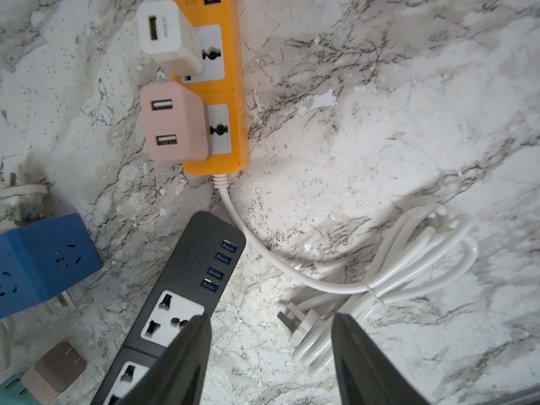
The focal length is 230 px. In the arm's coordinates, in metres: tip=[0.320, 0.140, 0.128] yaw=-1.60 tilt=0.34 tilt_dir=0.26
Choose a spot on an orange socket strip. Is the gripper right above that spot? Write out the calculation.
Orange socket strip: pixel (223, 95)
Going straight down, the gripper lands at: (279, 240)
Gap right in the image ≈ -0.040 m
Gap up in the image ≈ 0.112 m
Image right, in the arm's axes = (cos(yaw), sin(yaw)) = (cos(-1.60), sin(-1.60)) = (-0.029, -1.000)
Image up, in the arm's axes = (-sin(yaw), cos(yaw)) = (1.000, -0.029)
Move = gap right × image right + gap up × image up = -0.040 × (-0.029, -1.000) + 0.112 × (1.000, -0.029) = (0.113, 0.037) m
New position = tip + move = (0.320, 0.140) + (0.113, 0.037) = (0.433, 0.177) m
Length of the move = √(0.113² + 0.037²) = 0.119 m
Lined up (within 0.02 m)? 0.119 ≥ 0.02, so no
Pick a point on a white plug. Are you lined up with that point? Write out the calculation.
White plug: pixel (169, 41)
Going straight down, the gripper lands at: (279, 240)
Gap right in the image ≈ -0.062 m
Gap up in the image ≈ 0.131 m
Image right, in the arm's axes = (cos(yaw), sin(yaw)) = (cos(-1.60), sin(-1.60)) = (-0.029, -1.000)
Image up, in the arm's axes = (-sin(yaw), cos(yaw)) = (1.000, -0.029)
Move = gap right × image right + gap up × image up = -0.062 × (-0.029, -1.000) + 0.131 × (1.000, -0.029) = (0.133, 0.058) m
New position = tip + move = (0.320, 0.140) + (0.133, 0.058) = (0.453, 0.198) m
Length of the move = √(0.133² + 0.058²) = 0.145 m
Lined up (within 0.02 m)? 0.145 ≥ 0.02, so no
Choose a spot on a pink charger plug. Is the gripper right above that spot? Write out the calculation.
Pink charger plug: pixel (174, 110)
Going straight down, the gripper lands at: (279, 240)
Gap right in the image ≈ -0.057 m
Gap up in the image ≈ 0.093 m
Image right, in the arm's axes = (cos(yaw), sin(yaw)) = (cos(-1.60), sin(-1.60)) = (-0.029, -1.000)
Image up, in the arm's axes = (-sin(yaw), cos(yaw)) = (1.000, -0.029)
Move = gap right × image right + gap up × image up = -0.057 × (-0.029, -1.000) + 0.093 × (1.000, -0.029) = (0.095, 0.054) m
New position = tip + move = (0.320, 0.140) + (0.095, 0.054) = (0.415, 0.194) m
Length of the move = √(0.095² + 0.054²) = 0.109 m
Lined up (within 0.02 m)? 0.109 ≥ 0.02, so no
